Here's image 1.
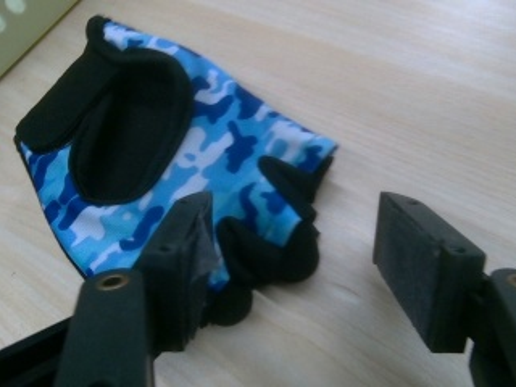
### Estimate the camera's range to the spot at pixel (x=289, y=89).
15.3 cm.

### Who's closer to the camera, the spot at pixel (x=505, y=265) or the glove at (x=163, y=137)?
The spot at pixel (x=505, y=265).

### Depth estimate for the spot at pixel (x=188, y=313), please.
7.1 cm.

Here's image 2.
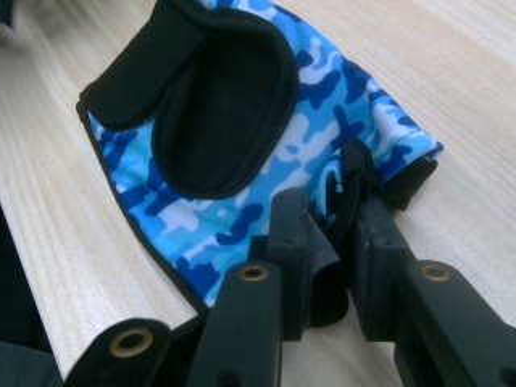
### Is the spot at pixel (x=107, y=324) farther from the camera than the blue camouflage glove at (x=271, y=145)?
Yes.

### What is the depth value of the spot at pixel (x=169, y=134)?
10.0 cm.

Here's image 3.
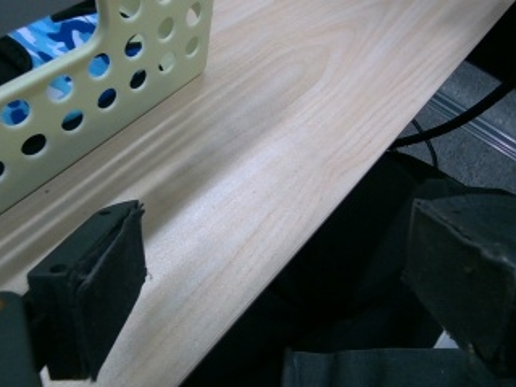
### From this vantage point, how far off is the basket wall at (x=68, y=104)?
11.3 cm.

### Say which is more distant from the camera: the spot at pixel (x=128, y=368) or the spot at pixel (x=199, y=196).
The spot at pixel (x=199, y=196).

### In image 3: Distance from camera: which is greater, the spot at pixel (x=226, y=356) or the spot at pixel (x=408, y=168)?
The spot at pixel (x=408, y=168).

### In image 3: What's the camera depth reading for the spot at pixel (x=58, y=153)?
12.4 cm.

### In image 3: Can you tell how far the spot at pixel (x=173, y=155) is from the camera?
14.7 cm.

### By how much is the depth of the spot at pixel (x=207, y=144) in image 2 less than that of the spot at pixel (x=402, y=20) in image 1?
6.0 cm.

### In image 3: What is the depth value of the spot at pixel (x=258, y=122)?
16.4 cm.

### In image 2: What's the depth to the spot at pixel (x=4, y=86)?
18.5 cm.

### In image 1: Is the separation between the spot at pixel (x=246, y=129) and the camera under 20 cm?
Yes.

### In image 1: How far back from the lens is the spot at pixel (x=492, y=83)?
13.5 cm.

